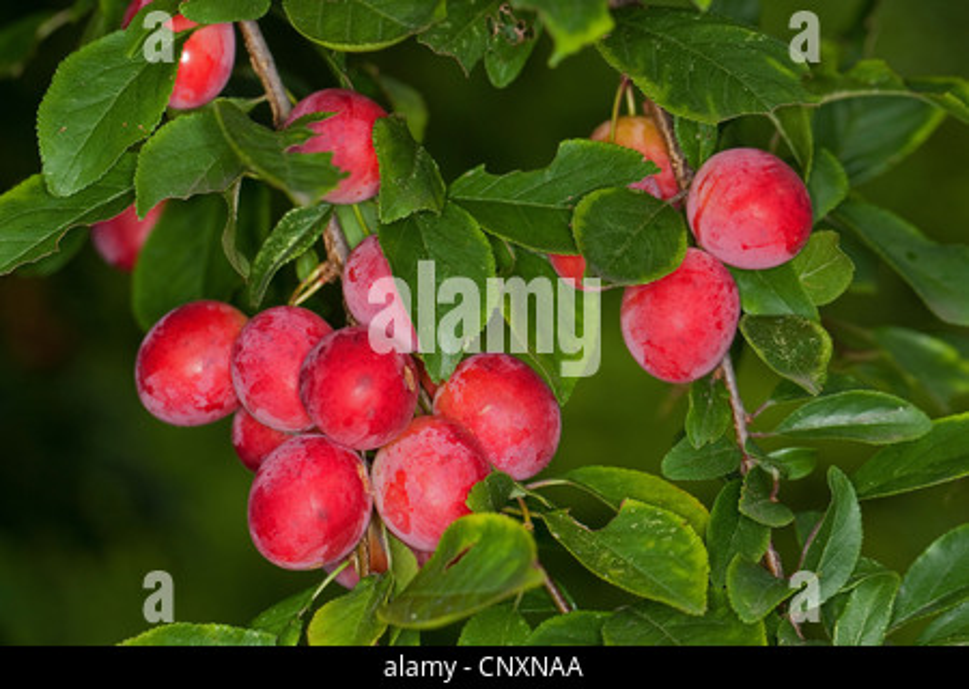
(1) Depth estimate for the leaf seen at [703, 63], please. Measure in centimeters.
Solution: It's roughly 41.1 cm from the lens.
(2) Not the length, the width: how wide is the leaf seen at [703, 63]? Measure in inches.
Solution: Around 1.0 in, I'd say.
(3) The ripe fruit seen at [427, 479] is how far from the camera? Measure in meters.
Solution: That's 0.410 m.
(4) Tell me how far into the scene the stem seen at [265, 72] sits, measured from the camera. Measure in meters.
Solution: Its depth is about 0.432 m.
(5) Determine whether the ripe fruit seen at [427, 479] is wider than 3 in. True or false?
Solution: false
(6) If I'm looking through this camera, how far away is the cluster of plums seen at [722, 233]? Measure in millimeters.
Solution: That's 432 mm.
